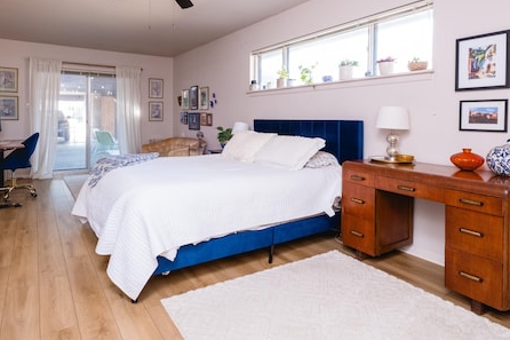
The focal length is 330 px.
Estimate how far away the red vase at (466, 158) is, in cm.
232.6
